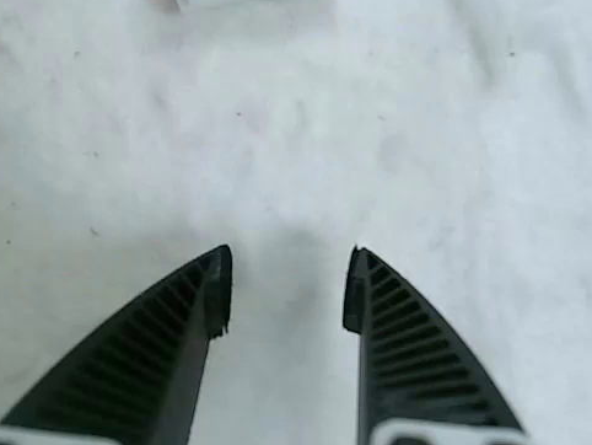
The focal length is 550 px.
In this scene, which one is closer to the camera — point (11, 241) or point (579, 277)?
point (11, 241)

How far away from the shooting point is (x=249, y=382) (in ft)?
0.553

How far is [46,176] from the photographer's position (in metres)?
0.156

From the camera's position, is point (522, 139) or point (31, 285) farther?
point (522, 139)

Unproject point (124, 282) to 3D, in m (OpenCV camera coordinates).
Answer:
(-0.050, 0.017, 0.160)

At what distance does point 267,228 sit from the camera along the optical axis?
0.551ft

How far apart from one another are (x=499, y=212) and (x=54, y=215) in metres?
0.136

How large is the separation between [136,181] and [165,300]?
0.197 ft

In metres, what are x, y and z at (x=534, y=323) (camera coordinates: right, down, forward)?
(0.076, 0.032, 0.181)

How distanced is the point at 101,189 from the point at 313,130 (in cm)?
6.6

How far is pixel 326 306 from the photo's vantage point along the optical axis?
0.561 ft

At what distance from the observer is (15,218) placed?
15.4 cm

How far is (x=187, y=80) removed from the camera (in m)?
0.163

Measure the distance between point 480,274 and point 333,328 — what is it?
5.0 centimetres

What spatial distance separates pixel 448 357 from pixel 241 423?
8.7 centimetres

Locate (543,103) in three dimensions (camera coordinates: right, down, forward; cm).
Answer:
(8.0, -3.9, 18.4)

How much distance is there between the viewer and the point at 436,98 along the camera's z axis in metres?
0.179

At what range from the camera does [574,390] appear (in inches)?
7.18

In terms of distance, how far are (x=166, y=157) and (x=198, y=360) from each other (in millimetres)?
70

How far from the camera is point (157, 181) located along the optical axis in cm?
16.1
